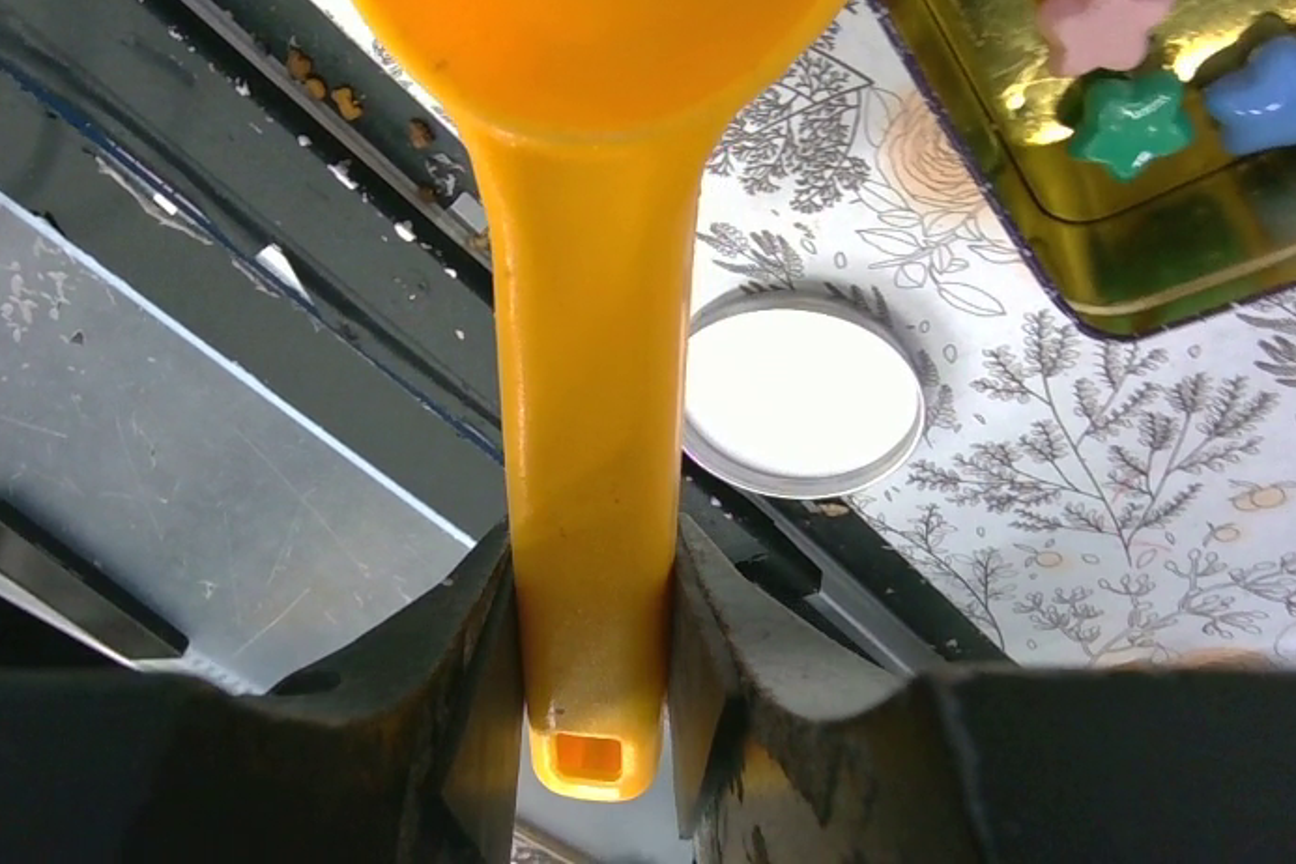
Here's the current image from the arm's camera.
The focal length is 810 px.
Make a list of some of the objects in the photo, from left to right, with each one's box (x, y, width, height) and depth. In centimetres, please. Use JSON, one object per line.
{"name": "white round lid", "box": [683, 292, 241, 207], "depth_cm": 27.4}
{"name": "star-shaped plastic piece", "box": [1072, 71, 121, 110], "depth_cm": 17.2}

